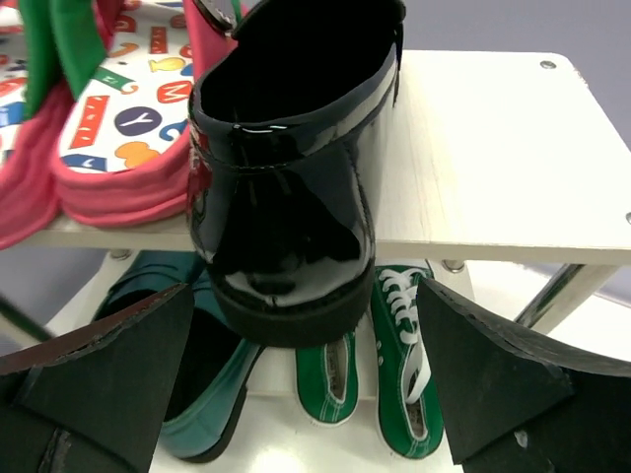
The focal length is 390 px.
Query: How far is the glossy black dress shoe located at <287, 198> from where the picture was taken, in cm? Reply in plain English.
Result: Roughly 11.7 cm from the viewpoint.
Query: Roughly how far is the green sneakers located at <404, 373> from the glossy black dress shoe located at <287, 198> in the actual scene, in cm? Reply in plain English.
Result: It's about 30.3 cm.
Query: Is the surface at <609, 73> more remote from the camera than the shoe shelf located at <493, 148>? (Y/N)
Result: Y
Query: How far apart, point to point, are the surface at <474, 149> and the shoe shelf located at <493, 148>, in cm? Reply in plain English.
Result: About 1.2 cm.
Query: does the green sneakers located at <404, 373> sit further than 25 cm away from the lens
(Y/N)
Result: Y
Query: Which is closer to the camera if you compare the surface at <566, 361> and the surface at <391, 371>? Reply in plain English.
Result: The surface at <566, 361>.
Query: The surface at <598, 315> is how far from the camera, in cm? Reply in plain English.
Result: That's 54.2 cm.
